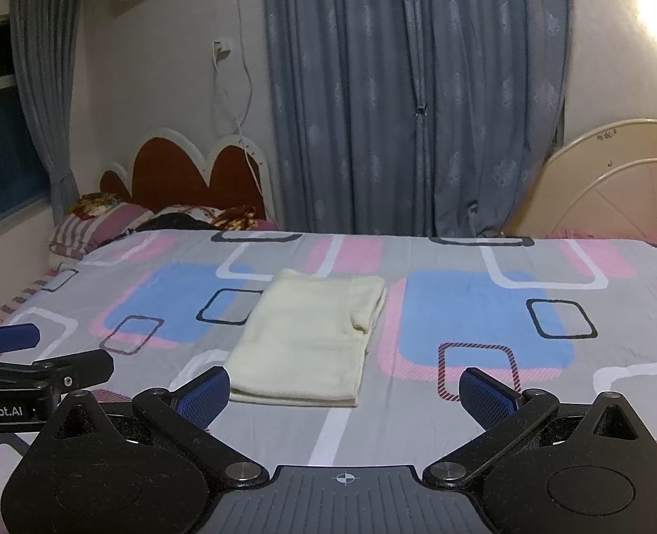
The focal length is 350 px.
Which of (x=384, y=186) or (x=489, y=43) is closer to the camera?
(x=489, y=43)

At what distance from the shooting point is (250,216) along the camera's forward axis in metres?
1.720

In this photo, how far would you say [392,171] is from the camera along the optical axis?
150.8cm

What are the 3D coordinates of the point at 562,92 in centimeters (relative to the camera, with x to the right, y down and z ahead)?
(93.6, -72.9, 105.8)

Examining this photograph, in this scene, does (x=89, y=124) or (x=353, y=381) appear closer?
(x=353, y=381)

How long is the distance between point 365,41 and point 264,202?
0.930 m

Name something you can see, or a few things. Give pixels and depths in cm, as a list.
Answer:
- bedspread [486,318]: 48.1 cm
- red headboard [191,173]: 177.8 cm

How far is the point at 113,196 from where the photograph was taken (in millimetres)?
1739

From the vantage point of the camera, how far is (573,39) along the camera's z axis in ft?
3.264

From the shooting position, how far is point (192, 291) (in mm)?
653

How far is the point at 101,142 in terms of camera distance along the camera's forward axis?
188.3 centimetres

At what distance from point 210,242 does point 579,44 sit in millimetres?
1669

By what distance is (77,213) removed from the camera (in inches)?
62.60

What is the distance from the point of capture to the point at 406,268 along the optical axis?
640 millimetres

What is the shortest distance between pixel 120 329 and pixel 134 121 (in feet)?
5.830

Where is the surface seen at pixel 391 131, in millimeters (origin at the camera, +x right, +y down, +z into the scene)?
(268, -597, 1438)

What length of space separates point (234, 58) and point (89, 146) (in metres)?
1.238

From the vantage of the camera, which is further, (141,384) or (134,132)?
(134,132)
